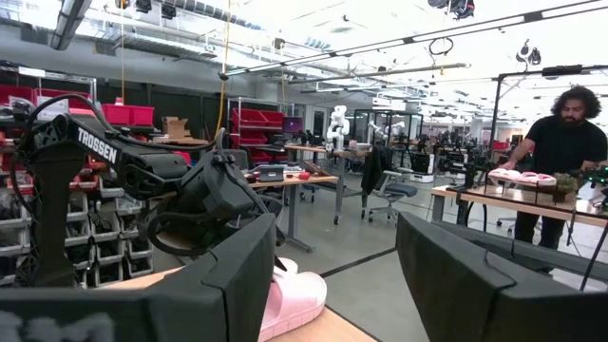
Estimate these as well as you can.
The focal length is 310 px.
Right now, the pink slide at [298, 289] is 39.1 centimetres from the gripper tips.
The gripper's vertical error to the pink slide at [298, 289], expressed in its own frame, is 27.4 centimetres down.
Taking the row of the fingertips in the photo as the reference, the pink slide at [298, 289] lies below it.
